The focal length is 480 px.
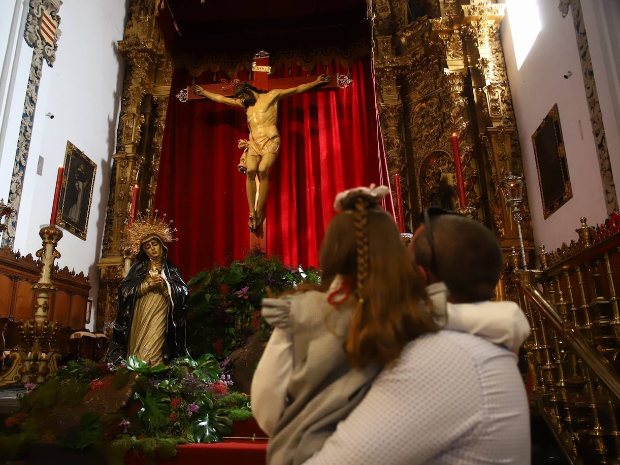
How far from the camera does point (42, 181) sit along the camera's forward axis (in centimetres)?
636

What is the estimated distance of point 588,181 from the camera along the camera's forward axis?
4867mm

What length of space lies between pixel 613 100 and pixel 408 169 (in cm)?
332

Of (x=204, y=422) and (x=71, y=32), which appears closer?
(x=204, y=422)

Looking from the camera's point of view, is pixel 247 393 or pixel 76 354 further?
pixel 76 354

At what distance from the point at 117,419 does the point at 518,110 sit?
20.1 ft

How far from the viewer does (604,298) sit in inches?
131

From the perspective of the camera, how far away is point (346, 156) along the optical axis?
7757 mm

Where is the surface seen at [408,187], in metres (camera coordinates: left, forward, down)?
(-1.49, 7.30, -0.69)

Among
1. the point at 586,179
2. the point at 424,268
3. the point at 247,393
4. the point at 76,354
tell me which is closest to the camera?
the point at 424,268

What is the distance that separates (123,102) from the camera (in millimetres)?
8412

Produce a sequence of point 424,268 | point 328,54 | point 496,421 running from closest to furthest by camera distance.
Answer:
point 496,421 < point 424,268 < point 328,54

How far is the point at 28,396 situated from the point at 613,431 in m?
3.71

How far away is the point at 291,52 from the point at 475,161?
3.95 metres

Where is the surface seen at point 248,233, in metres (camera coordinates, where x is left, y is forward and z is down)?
(0.97, 7.51, 0.02)

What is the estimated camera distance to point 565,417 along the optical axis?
3054 mm

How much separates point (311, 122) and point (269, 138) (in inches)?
62.0

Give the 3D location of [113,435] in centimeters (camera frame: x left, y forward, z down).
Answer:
(129, 314, 134)

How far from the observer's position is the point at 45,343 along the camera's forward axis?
13.7 ft

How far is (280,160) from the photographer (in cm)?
792

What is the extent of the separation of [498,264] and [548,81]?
5298mm

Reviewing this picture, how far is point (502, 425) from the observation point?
1.04m

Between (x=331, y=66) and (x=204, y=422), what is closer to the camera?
(x=204, y=422)
